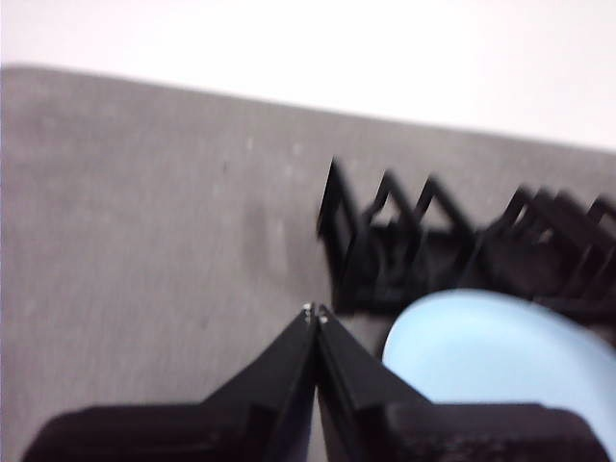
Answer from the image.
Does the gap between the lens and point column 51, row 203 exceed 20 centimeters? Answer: yes
